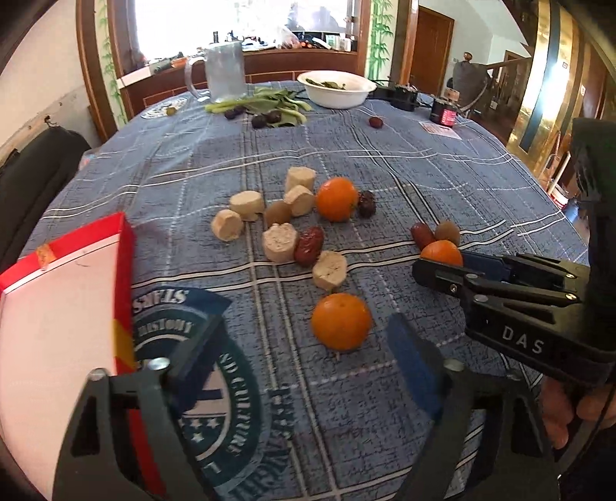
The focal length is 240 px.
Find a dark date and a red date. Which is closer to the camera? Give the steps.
Dark date: pixel (367, 203), depth ≈ 19.1 cm
Red date: pixel (309, 245), depth ≈ 15.8 cm
Compare the depths: 15.8 < 19.1
Closer: red date
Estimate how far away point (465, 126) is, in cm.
38.8
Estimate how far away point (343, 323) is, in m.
0.115
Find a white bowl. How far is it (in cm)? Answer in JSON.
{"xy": [337, 96], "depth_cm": 34.6}
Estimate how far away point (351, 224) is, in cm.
19.4
